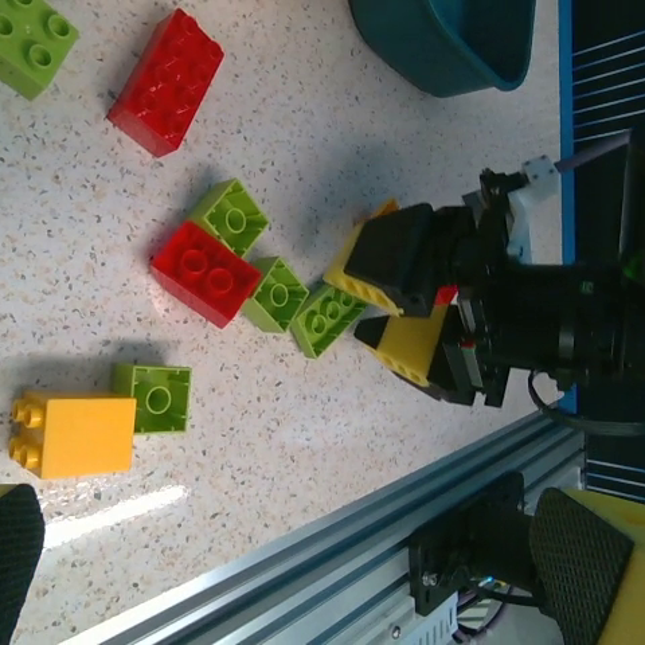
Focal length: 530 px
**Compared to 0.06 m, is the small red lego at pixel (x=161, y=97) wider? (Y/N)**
N.

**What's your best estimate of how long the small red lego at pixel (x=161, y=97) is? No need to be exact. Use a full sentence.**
Judging from the image, the small red lego at pixel (x=161, y=97) is about 0.07 m long.

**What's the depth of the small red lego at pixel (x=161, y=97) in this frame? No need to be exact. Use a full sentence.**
From the look of it, the small red lego at pixel (x=161, y=97) is 0.25 m from the camera.

